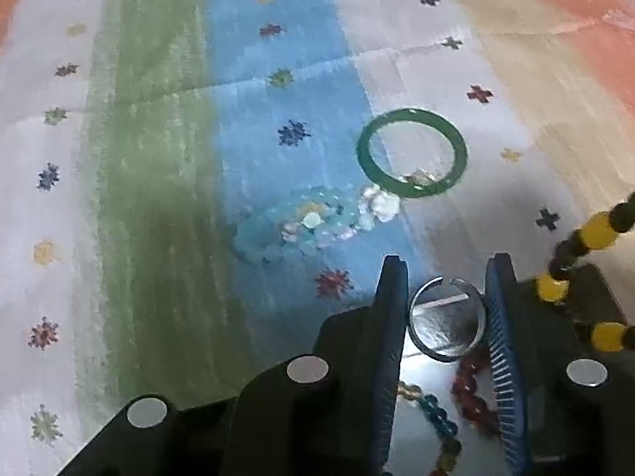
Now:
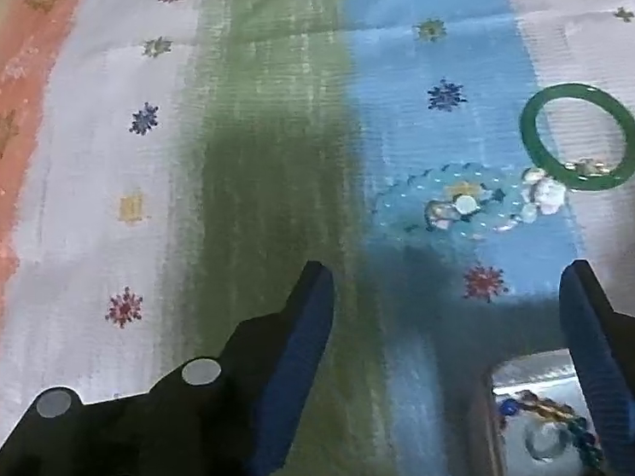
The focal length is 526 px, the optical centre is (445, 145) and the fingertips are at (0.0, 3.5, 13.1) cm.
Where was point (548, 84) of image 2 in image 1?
[381, 112]
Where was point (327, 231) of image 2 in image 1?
[200, 255]
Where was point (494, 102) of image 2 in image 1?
[335, 133]
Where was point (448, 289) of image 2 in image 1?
[302, 292]
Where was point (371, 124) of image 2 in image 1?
[232, 164]
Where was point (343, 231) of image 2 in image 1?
[213, 254]
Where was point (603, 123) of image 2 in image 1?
[433, 139]
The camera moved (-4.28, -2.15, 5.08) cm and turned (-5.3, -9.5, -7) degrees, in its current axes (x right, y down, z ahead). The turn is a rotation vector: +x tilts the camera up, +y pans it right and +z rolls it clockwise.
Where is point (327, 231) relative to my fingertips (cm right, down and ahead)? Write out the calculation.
In image 1: (200, 255)
Lens distortion: too large to triangulate
Estimated depth ≈ 26.0 cm
Right of the camera ≈ -6.0 cm
Down from the camera ≈ 4.4 cm
From the fingertips = (right, down, depth) - fingertips = (-6.0, 4.4, 26.0) - (0.0, 3.5, 13.1) = (-6.0, 0.9, 12.9) cm
Would closing now pinch that exact spot? no
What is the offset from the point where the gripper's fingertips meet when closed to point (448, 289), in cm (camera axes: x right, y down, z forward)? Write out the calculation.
In image 1: (302, 292)
Lens distortion: too large to triangulate
Estimated depth ≈ 25.1 cm
Right of the camera ≈ 0.2 cm
Down from the camera ≈ 7.1 cm
From the fingertips = (right, down, depth) - fingertips = (0.2, 7.1, 25.1) - (0.0, 3.5, 13.1) = (0.2, 3.6, 12.0) cm
Would closing now pinch that exact spot? no
